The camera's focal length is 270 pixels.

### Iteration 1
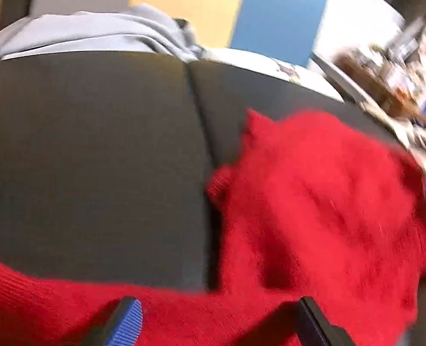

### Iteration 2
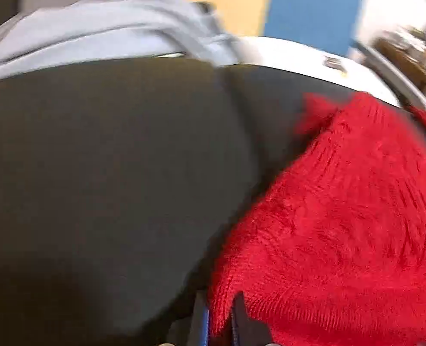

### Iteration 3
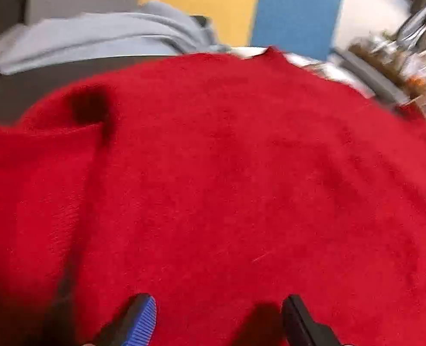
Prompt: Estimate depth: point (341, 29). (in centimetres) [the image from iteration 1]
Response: 119.1 centimeters from the camera.

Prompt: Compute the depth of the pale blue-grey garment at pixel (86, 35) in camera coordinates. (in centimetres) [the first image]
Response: Around 57.5 centimeters.


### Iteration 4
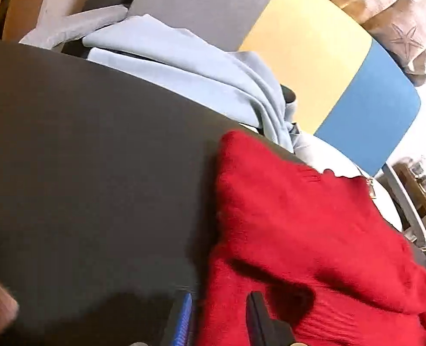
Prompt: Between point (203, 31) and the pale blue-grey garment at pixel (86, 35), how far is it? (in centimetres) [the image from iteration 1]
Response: Roughly 42.3 centimeters in a straight line.

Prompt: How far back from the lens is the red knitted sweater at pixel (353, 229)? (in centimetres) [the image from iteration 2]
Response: About 14.9 centimeters from the camera.

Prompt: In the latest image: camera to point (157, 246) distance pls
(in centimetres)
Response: Roughly 17.3 centimeters from the viewpoint.

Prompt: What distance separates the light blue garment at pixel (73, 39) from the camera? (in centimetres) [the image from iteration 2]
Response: Around 43.7 centimeters.

